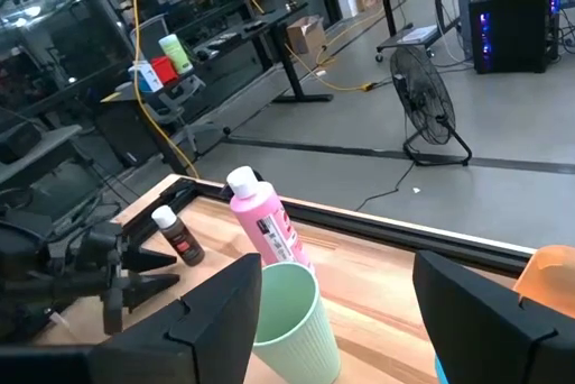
What lateral correction lines the TCP up with the pink bottle? Answer in cm. Number only. Count left as positive.

+6.2

Forward gap along the gripper's pointing direction between gripper tips and the pink bottle? Answer in cm. Number only.

24.9

